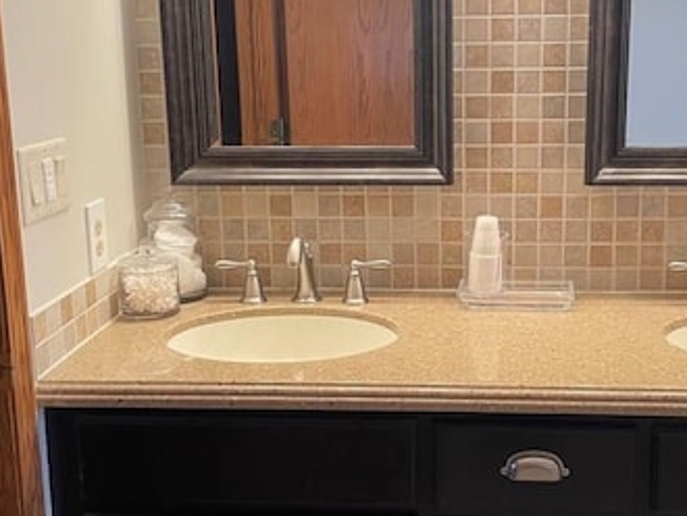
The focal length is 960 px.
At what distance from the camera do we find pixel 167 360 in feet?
5.48

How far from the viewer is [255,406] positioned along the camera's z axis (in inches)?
60.9

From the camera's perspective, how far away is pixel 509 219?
1972 millimetres

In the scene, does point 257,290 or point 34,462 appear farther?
point 257,290

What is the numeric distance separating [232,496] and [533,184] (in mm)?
863

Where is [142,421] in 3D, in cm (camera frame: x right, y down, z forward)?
(-32, 27, 160)

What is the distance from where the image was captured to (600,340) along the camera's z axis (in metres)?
1.69

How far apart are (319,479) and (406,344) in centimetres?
29

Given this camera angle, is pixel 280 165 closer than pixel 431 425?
No

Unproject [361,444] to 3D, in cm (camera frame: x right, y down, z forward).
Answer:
(3, 30, 155)

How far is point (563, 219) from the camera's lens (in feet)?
6.40

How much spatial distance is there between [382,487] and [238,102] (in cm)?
87

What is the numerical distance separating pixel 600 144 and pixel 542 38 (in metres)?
0.24

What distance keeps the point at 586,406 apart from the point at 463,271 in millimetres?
599

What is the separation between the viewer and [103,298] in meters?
1.85

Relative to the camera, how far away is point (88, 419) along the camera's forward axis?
1.61 meters

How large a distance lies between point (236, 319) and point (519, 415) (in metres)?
0.70

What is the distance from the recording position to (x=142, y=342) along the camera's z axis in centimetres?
178

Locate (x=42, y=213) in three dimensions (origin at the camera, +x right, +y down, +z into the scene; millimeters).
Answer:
(-484, -73, 1605)

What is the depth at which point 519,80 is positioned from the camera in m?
1.90

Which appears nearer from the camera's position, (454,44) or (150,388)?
(150,388)
